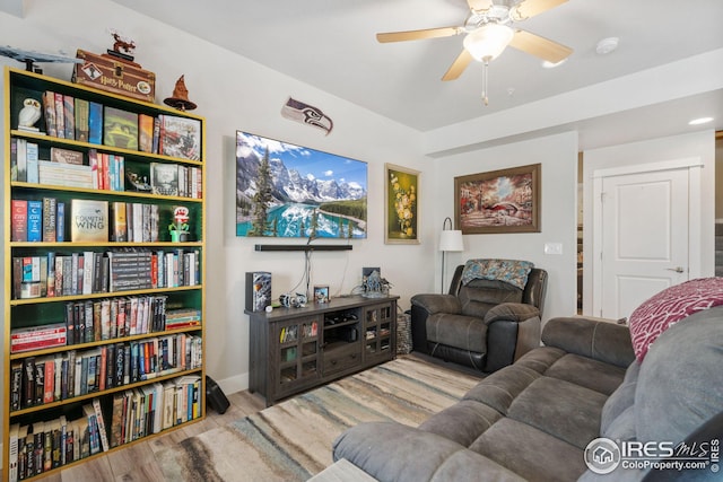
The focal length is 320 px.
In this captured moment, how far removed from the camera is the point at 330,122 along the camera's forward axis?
10.6ft

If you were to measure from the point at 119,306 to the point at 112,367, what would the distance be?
0.34 meters

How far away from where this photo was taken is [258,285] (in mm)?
2463

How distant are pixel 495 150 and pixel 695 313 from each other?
11.0 ft

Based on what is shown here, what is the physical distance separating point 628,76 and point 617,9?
1.07 meters

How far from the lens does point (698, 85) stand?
2504 mm

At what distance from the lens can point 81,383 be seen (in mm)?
1709

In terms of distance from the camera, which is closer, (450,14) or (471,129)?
(450,14)

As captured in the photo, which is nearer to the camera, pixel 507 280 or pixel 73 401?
pixel 73 401

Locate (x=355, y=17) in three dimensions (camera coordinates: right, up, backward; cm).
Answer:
(-4, 150, -212)

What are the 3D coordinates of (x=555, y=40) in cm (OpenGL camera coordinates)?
(143, 149, -234)

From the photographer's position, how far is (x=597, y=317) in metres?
4.01

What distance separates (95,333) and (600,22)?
3.69 meters

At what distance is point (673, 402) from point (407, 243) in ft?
11.5

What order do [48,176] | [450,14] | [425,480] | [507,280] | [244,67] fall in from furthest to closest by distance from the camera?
[507,280] → [244,67] → [450,14] → [48,176] → [425,480]

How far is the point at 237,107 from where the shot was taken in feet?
8.46

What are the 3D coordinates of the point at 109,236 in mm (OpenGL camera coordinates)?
(-1481, 27, -1858)

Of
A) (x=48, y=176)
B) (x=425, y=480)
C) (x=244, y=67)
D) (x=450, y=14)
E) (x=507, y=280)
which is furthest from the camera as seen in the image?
(x=507, y=280)

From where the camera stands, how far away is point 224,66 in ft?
8.21

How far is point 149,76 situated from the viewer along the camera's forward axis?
1.94 meters

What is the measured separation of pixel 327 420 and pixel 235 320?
1062 mm

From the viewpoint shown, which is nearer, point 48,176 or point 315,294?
point 48,176

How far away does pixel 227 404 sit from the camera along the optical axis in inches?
87.7
